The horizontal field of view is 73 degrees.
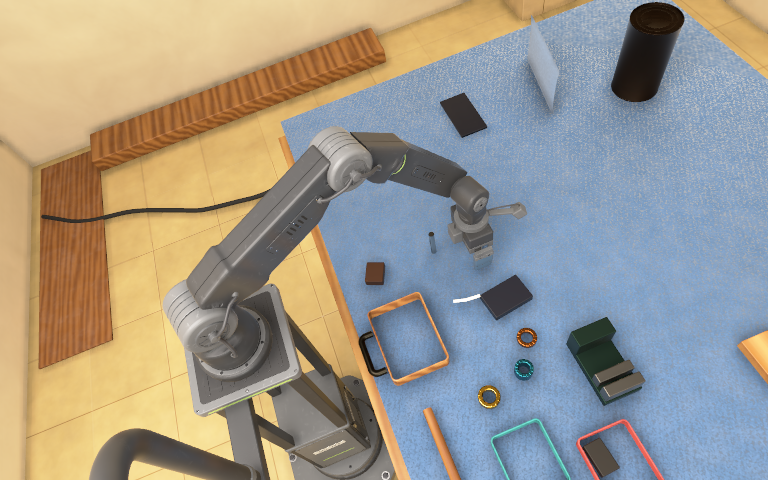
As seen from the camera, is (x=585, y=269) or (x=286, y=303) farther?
(x=286, y=303)

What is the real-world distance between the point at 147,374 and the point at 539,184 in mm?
1562

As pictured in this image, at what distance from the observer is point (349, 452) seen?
1.475m

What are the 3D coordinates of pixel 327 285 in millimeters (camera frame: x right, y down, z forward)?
(-218, 175, 1994)

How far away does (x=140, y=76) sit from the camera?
2435 millimetres

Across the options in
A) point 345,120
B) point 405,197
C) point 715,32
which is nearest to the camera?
point 405,197

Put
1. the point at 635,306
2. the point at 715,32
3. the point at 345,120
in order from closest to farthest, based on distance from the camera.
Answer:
the point at 635,306 → the point at 345,120 → the point at 715,32

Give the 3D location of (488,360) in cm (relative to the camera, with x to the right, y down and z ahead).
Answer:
(20.6, 23.7, 101.9)

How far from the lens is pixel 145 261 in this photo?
7.196 feet

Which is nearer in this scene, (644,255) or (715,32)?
(644,255)

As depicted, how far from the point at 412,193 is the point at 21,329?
1.783 meters

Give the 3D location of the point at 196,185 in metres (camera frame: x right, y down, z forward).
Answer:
(-0.858, -0.250, 2.371)

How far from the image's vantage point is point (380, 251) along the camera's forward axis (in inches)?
46.74

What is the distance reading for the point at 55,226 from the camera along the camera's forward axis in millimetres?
2363

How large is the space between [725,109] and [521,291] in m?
0.700

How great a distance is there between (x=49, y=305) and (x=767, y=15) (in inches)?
130.06

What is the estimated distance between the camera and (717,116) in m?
1.231

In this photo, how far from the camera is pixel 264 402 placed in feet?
5.892

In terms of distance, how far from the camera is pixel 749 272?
102.7 cm

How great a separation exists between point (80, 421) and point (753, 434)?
6.601ft

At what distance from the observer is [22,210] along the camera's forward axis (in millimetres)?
2387

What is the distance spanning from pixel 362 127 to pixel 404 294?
513 millimetres

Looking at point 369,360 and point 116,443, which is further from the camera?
point 369,360
